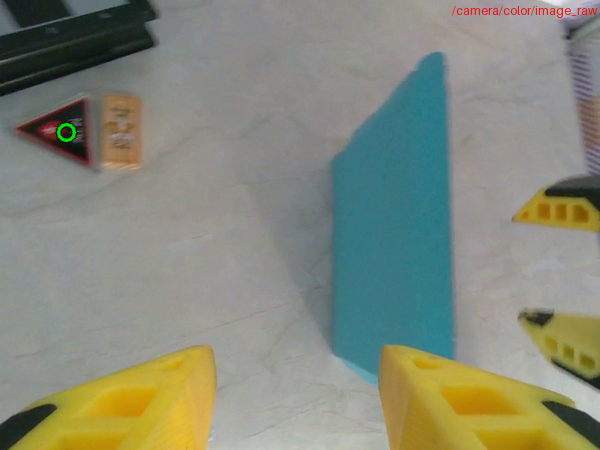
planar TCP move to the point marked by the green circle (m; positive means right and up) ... (-0.182, +0.012)
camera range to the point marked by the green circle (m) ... 0.290
